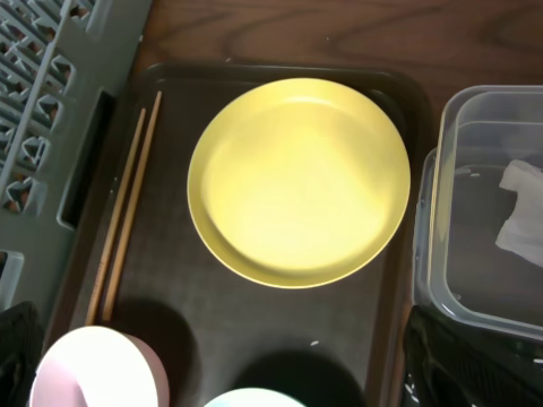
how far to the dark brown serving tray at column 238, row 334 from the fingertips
23.0 cm

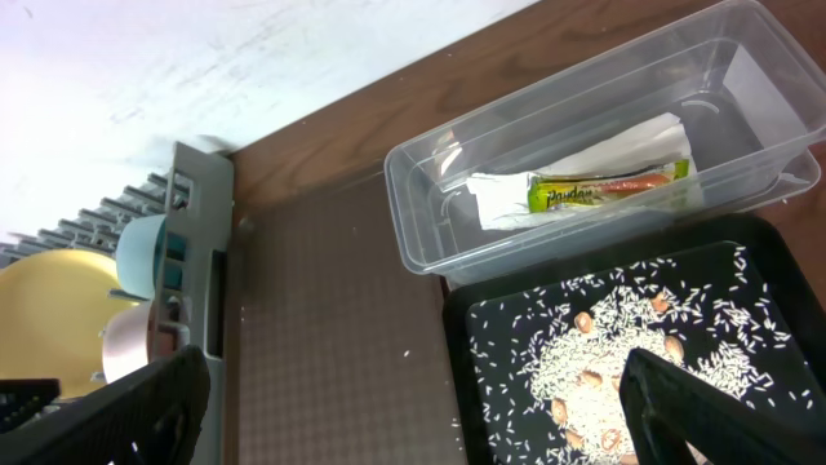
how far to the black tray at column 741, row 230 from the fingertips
36.4 cm

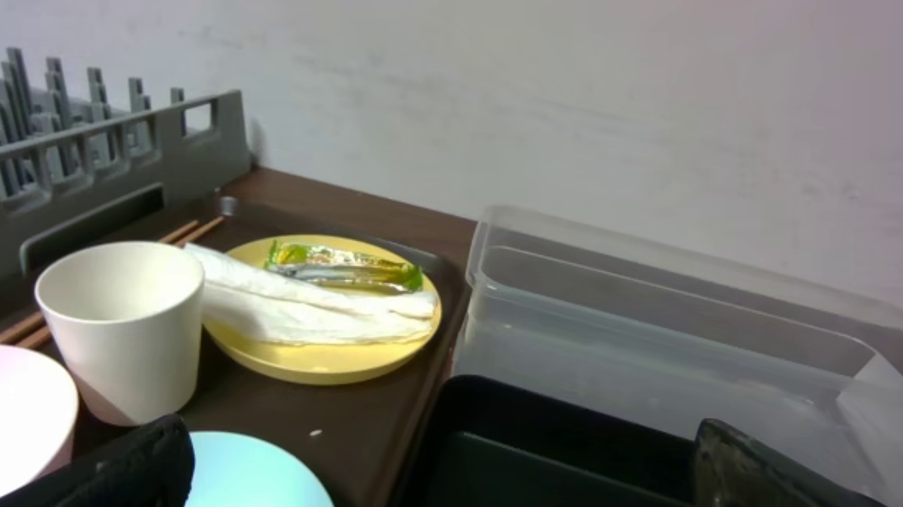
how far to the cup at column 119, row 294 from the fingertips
26.4 cm

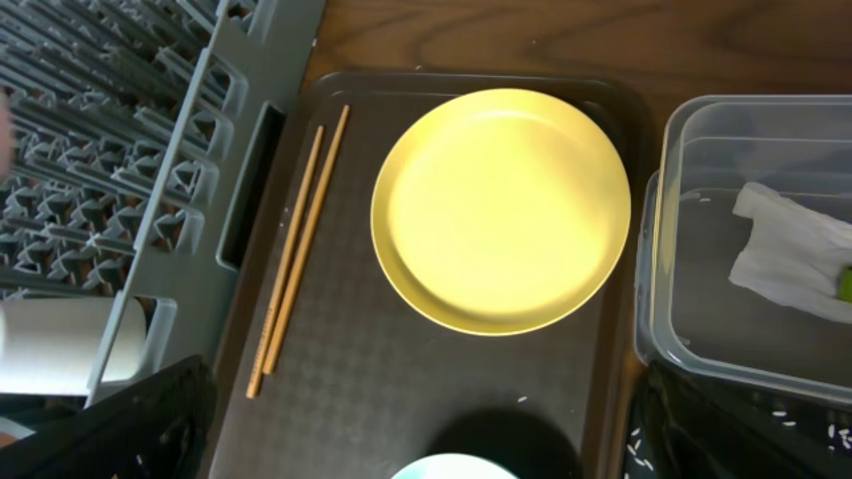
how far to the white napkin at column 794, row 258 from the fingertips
26.8 cm

